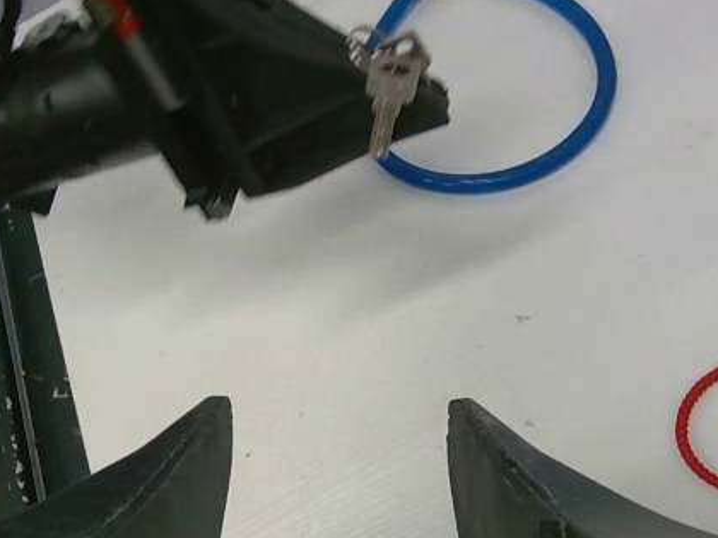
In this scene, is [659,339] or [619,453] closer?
[619,453]

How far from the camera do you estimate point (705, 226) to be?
37.4cm

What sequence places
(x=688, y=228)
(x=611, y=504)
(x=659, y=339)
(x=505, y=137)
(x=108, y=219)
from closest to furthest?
(x=611, y=504)
(x=659, y=339)
(x=688, y=228)
(x=505, y=137)
(x=108, y=219)

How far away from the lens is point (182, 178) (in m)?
0.261

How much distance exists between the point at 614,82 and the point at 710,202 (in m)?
0.105

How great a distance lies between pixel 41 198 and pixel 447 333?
22.0 cm

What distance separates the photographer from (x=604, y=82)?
439mm

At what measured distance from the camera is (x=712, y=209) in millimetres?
379

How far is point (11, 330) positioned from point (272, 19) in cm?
34.9

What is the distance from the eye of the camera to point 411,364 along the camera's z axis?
0.374 m

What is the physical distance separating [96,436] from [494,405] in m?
0.243

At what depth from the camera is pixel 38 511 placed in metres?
0.081

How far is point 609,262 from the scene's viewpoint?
14.87 inches

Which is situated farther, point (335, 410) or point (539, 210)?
point (539, 210)

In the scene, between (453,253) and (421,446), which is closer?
(421,446)

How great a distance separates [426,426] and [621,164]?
0.651 ft

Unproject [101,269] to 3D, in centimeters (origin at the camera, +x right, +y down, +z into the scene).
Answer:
(-18.6, 0.0, 48.0)

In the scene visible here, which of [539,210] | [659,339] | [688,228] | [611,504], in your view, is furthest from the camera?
[539,210]

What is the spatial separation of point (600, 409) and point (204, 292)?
0.836 ft

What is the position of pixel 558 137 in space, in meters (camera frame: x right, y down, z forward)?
(0.126, -0.082, 0.435)

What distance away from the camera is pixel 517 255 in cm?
39.5

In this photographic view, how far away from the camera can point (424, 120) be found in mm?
266

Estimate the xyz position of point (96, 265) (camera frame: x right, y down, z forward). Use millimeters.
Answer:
(-191, -2, 483)
